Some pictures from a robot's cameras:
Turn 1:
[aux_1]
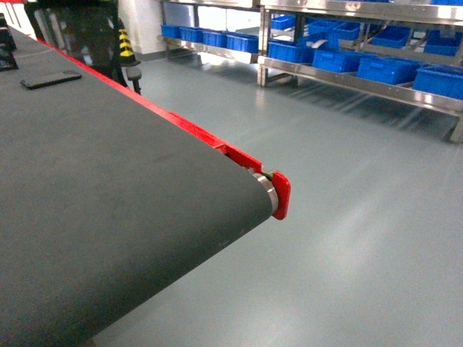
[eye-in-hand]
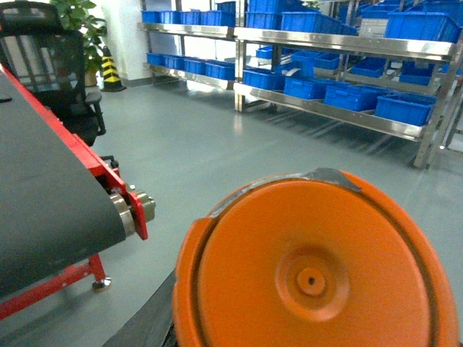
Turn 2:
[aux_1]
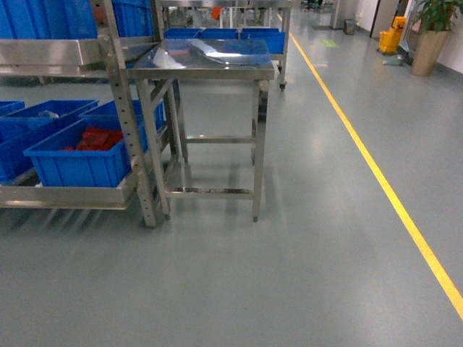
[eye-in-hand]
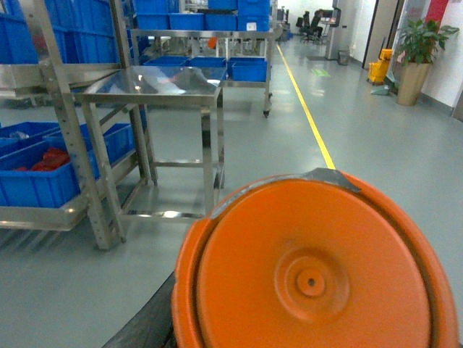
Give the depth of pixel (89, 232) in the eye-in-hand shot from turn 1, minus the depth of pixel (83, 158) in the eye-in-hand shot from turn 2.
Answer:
-72.8 cm.
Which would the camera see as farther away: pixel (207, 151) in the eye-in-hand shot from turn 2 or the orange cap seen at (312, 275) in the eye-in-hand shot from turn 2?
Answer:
Pixel (207, 151) in the eye-in-hand shot from turn 2.
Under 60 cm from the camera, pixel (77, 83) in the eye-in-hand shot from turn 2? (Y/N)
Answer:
N.
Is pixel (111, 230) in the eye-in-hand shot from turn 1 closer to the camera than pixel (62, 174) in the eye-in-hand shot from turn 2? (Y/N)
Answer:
Y.
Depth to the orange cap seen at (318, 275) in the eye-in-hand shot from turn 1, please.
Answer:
7.6 cm.
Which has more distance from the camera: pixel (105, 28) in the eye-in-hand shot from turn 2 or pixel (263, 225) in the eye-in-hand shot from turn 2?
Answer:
Pixel (105, 28) in the eye-in-hand shot from turn 2.
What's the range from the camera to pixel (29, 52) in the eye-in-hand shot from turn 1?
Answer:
174.2 cm.
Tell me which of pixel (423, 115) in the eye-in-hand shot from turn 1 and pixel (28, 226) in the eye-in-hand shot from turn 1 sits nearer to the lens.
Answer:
Pixel (28, 226) in the eye-in-hand shot from turn 1.
